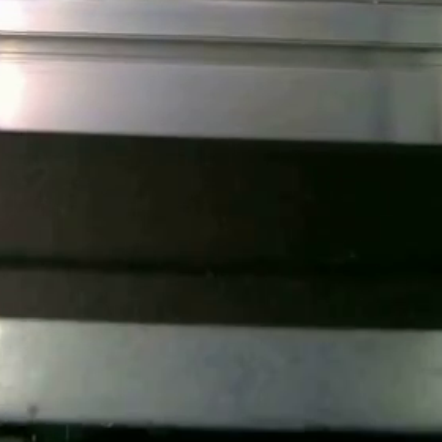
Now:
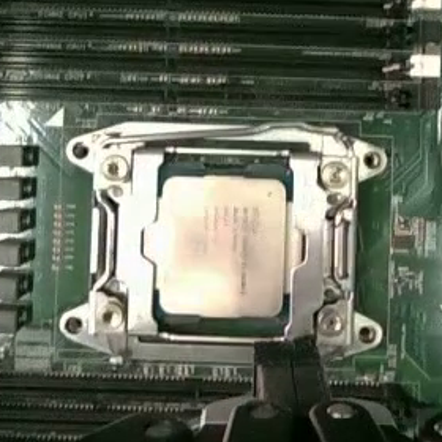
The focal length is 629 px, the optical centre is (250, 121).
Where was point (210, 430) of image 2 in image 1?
on the gripper
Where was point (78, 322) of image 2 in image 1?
out of view
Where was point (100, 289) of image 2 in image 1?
out of view
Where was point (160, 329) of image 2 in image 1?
out of view
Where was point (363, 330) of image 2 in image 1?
out of view
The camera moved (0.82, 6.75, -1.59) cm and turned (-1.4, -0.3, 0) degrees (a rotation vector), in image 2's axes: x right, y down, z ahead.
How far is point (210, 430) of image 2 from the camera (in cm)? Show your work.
In image 1: it moves with the camera, so can't triangulate
Estimated depth ≈ 10.9 cm
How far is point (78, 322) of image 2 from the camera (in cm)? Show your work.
In image 1: out of view, so can't triangulate
Estimated depth ≈ 20.1 cm
